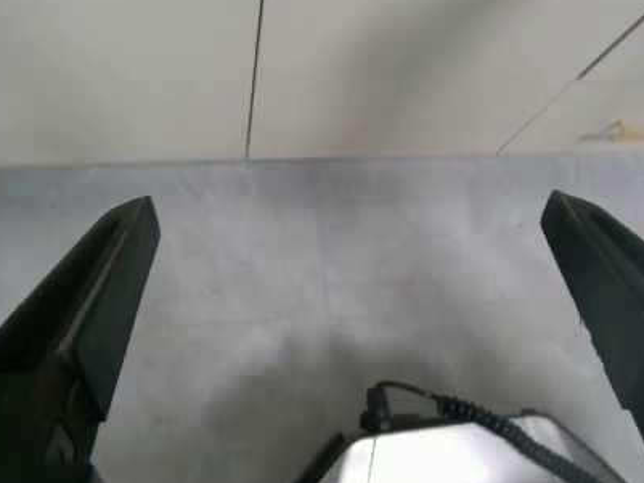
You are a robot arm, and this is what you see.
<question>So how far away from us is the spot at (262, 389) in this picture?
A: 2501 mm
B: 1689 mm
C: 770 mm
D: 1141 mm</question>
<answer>C</answer>
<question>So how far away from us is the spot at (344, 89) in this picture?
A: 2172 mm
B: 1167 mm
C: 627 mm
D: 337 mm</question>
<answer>C</answer>
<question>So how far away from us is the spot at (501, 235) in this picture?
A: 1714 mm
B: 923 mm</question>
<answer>B</answer>
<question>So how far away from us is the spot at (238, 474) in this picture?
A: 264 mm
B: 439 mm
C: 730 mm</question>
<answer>C</answer>
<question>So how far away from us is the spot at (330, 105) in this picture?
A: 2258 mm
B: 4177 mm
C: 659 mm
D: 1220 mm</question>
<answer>C</answer>
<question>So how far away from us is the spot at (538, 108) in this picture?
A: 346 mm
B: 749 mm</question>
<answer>B</answer>
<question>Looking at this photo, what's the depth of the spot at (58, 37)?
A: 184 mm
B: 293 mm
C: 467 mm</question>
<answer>C</answer>
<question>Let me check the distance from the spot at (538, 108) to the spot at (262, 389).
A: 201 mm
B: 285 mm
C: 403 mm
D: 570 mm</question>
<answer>D</answer>
